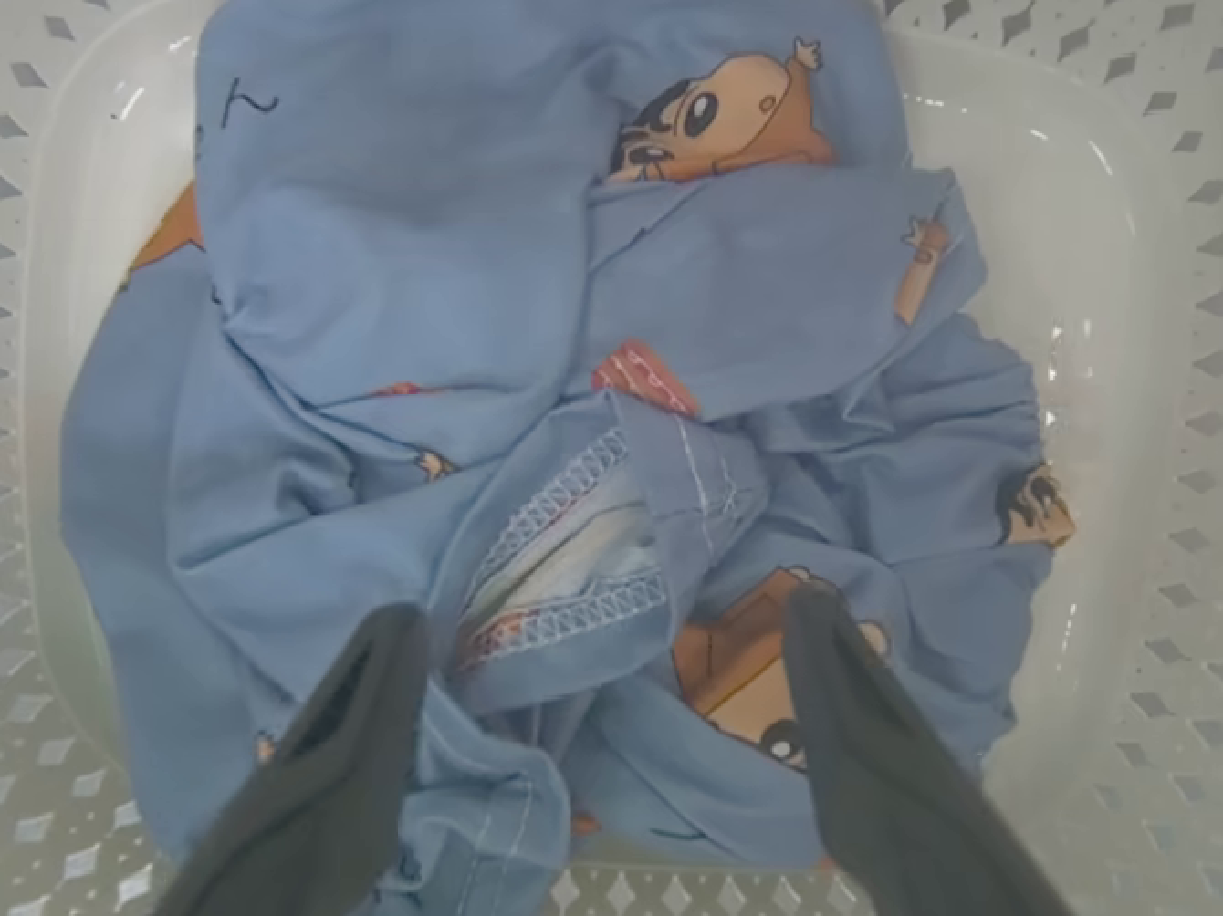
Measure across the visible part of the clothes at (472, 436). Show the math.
Actual size ≈ 16.1 cm
Edge pixels: (67, 551), (977, 293)
Apparent size = √((977 - 67)² + (551 - 293)²) = 946 px
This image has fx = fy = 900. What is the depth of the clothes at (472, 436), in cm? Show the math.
Depth = focal length × actual size / apparent size = 900 × 16.1 / 946 = 15.3 cm
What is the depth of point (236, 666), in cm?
14.7
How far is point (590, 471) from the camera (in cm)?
14.4
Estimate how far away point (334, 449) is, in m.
0.145
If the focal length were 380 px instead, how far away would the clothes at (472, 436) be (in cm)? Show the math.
Depth = focal length × actual size / apparent size = 380 × 16.1 / 946 = 6.5 cm
